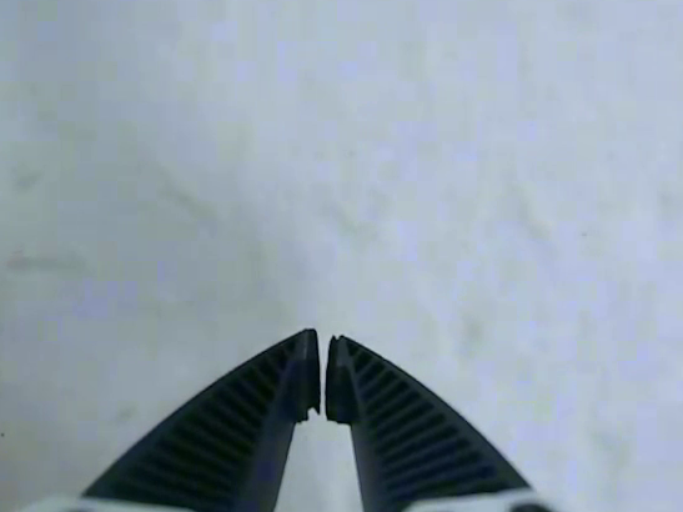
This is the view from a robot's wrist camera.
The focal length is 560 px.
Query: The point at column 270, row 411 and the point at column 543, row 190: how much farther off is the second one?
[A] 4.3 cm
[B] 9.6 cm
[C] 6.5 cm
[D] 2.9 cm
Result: [A]
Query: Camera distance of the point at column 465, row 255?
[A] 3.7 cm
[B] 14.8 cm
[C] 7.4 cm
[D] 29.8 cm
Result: [B]
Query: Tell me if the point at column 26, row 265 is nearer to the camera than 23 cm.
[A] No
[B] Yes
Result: [B]
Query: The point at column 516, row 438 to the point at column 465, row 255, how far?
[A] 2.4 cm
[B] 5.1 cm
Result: [B]
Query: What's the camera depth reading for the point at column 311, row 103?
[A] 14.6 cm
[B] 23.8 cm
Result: [A]
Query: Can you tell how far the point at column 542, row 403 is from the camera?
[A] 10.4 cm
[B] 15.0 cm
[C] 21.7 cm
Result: [B]
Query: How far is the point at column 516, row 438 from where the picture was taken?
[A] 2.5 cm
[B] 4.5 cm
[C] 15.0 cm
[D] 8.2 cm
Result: [C]
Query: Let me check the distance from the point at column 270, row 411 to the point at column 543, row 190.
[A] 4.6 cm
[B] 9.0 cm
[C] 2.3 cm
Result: [B]
